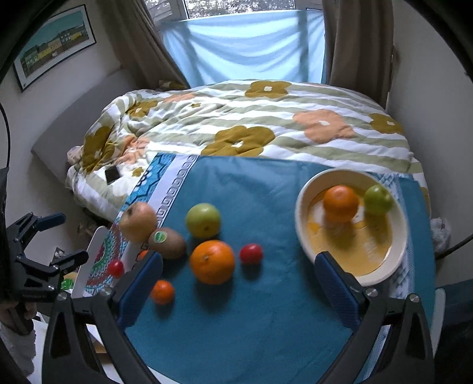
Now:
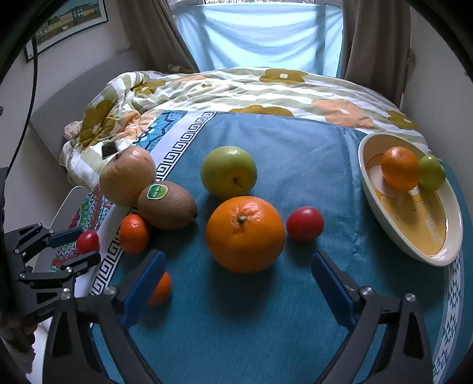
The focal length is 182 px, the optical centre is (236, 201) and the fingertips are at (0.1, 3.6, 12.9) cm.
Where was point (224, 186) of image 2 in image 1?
[200, 232]
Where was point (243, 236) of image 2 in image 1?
[207, 266]
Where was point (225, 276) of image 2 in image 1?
[204, 286]
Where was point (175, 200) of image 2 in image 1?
[172, 242]
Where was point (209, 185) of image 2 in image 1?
[191, 231]
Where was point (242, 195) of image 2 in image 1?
[210, 238]
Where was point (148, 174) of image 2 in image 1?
[152, 223]
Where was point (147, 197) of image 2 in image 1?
[154, 241]
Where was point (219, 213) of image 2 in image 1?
[195, 253]
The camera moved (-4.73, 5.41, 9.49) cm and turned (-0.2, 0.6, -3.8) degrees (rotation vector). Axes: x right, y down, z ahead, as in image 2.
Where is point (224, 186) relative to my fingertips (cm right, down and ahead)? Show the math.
Same point in image 1: (200, 232)
Lens distortion: small
With the camera's turn undone = (200, 232) rotated by (0.2, -0.6, 3.8) degrees = (196, 229)
Disparity in y = 229 - 186 = 43 px
Pixels from centre = 229 - 201 = 28 px
Depth = (focal length * move down - pixels from centre * move ahead) / disparity = (182 * 5.41 - 28 * 9.49) / 43 = (984.62 - 265.72) / 43 = 718.9 / 43 = 16.7 cm
Right of the camera = (x - centre x) * depth / focal length = (224 - 236) * 16.7 / 182 = -1.1 cm
Down from the camera = (y - centre y) * depth / focal length = (186 - 201) * 16.7 / 182 = -1.4 cm
From the fingertips = (right, down, depth) - fingertips = (-1.1, -1.4, 16.7) - (0.1, 3.6, 12.9) = (-1.2, -5.0, 3.8) cm
Between the fingers? no
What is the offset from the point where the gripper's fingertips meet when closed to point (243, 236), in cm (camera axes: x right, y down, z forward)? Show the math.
Same point in image 1: (207, 266)
Lens distortion: too large to triangulate
Depth by eye: about 11.6 cm
Right of the camera = (x - centre x) * depth / focal length = (243 - 236) * 11.6 / 182 = 0.4 cm
Down from the camera = (y - centre y) * depth / focal length = (236 - 201) * 11.6 / 182 = 2.2 cm
From the fingertips = (right, down, depth) - fingertips = (0.4, 2.2, 11.6) - (0.1, 3.6, 12.9) = (0.3, -1.4, -1.3) cm
Between the fingers? maybe
